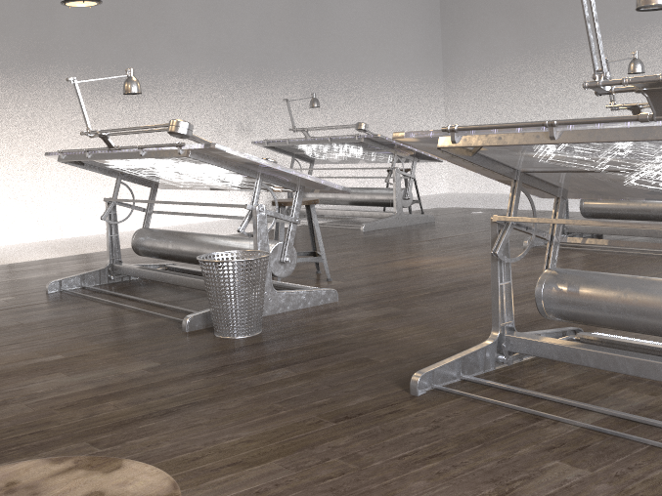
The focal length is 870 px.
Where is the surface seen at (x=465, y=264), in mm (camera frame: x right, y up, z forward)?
(906, -104, 5951)

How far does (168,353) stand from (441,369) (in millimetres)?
1270

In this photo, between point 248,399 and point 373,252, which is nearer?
point 248,399

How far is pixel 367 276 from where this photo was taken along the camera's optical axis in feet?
18.4

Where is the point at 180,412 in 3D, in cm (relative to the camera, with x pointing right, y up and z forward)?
(-51, -56, 296)

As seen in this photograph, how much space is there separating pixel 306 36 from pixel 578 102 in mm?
3519

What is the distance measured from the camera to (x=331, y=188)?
15.1ft

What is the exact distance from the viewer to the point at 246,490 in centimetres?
230

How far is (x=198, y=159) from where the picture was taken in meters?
4.25

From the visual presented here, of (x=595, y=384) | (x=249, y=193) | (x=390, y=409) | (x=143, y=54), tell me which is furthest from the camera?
(x=249, y=193)

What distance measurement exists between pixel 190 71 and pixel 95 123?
53.6 inches

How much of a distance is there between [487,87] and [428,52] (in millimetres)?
1024

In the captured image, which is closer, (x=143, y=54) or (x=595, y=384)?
(x=595, y=384)

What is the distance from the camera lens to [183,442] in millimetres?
2661

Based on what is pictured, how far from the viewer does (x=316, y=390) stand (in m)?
3.17

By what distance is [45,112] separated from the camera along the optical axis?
8.76 metres

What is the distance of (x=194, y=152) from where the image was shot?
4.23 metres

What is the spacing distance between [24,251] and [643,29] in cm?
738

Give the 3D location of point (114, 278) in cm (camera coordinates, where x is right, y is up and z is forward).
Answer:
(-146, -21, 577)

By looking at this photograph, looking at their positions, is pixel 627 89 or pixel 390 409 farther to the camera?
pixel 390 409

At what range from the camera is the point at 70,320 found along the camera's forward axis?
4593mm

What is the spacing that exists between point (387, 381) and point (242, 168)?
1626 mm

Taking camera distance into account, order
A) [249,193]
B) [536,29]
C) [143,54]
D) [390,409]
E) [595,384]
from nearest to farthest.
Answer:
[390,409] < [595,384] < [143,54] < [249,193] < [536,29]
